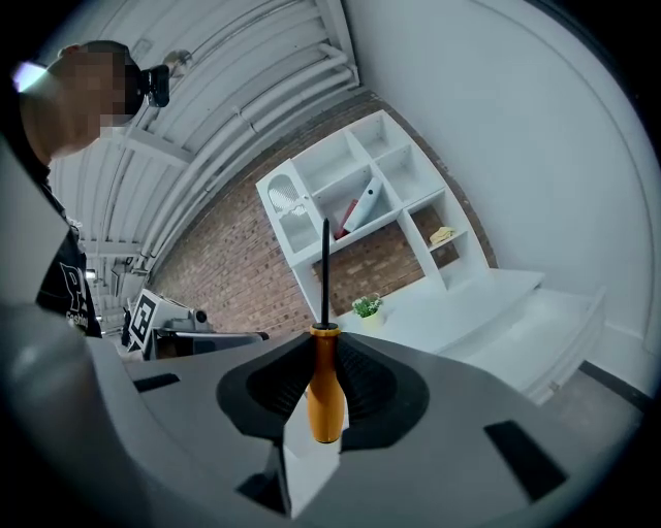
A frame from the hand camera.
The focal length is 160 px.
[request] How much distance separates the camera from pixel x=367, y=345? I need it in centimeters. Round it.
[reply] About 8 centimeters.
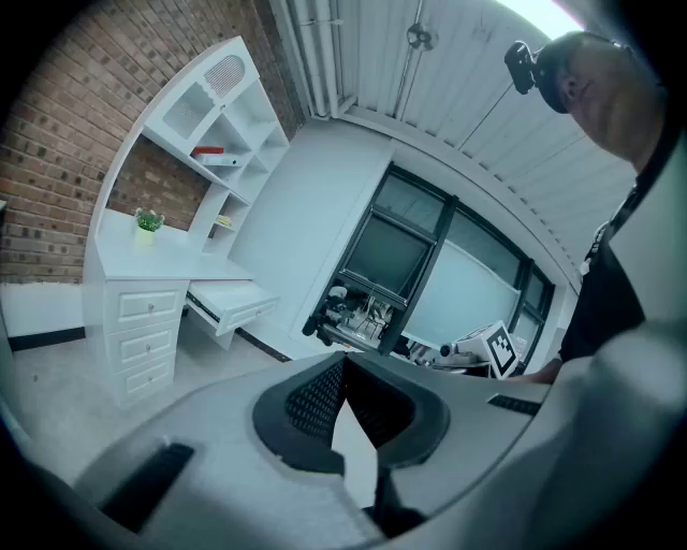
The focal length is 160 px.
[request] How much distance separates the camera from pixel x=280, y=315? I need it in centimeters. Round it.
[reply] About 150 centimeters.
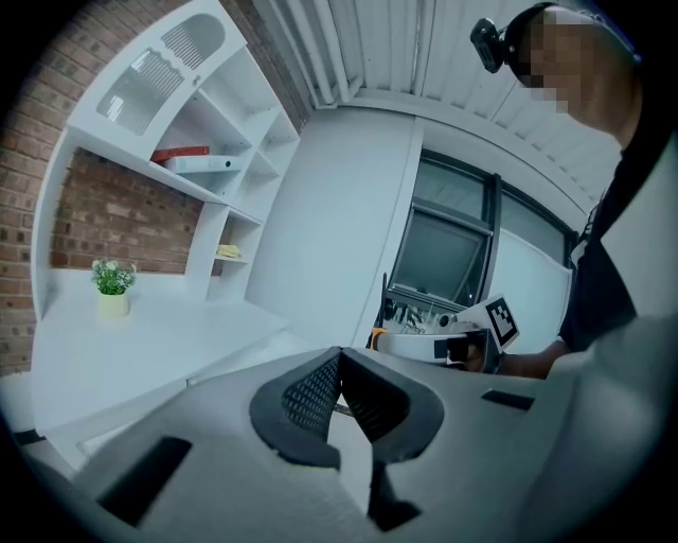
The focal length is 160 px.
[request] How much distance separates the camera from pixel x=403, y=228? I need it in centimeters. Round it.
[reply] About 110 centimeters.
